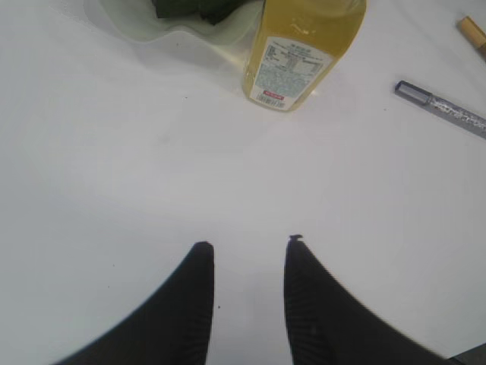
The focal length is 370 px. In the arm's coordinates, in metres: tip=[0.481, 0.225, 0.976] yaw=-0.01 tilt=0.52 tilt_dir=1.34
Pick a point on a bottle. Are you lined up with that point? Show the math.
Bottle: pixel (302, 37)
Where the gripper would land: (216, 240)
Offset right in the image ≈ 0.042 m
Offset up in the image ≈ 0.123 m
Image right, in the arm's axes = (cos(yaw), sin(yaw)) = (cos(-0.01), sin(-0.01)) = (1.000, -0.010)
Image up, in the arm's axes = (-sin(yaw), cos(yaw)) = (0.010, 1.000)
Move = offset right * image right + offset up * image up = 0.042 * (1.000, -0.010) + 0.123 * (0.010, 1.000) = (0.043, 0.123) m
Goal = tip + move = (0.481, 0.225) + (0.043, 0.123) = (0.524, 0.348) m
Length of the move = sqrt(0.043^2 + 0.123^2) = 0.130 m
Lined up (within 0.02 m)? 0.130 >= 0.02, so no
